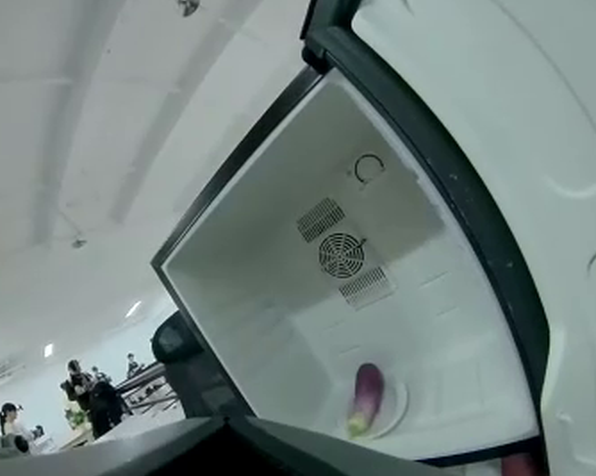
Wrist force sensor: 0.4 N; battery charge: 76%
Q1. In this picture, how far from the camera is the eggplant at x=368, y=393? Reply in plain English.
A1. 41 cm from the camera.

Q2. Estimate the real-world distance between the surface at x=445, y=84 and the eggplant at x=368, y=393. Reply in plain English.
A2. Somewhere around 43 cm.

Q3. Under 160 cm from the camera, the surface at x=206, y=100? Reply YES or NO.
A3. NO

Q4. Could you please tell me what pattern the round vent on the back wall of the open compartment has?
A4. A circular grille with slots

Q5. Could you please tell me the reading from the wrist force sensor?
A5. The wrist force sensor reads 0.4 N.

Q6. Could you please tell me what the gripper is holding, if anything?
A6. Nothing visible

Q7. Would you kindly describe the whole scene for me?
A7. The view is tilted and shows an open, white-lined compartment that looks like a small fridge, with a purple eggplant on a white plate inside. The back wall has a round fan grille and slotted vents. Beyond it is a bright room with a white ceiling, and people and equipment can be seen in the background.

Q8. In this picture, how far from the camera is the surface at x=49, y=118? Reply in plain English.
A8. I'd say 196 cm.

